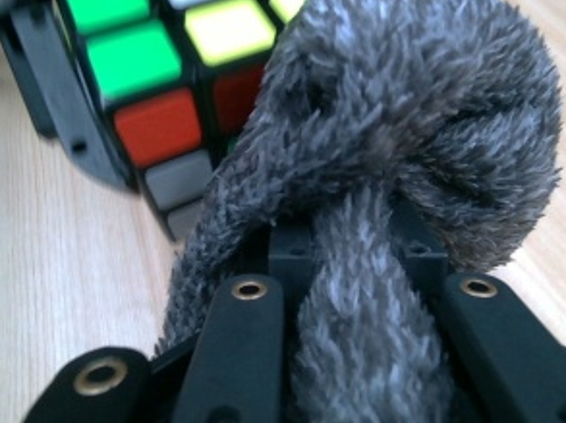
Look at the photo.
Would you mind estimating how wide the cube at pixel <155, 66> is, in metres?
0.015 m
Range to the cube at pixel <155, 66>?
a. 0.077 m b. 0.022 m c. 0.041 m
a
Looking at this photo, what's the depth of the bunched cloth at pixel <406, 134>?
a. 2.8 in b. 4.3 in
a
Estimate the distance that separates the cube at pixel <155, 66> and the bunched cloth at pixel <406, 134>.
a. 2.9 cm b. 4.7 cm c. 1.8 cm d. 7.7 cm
b
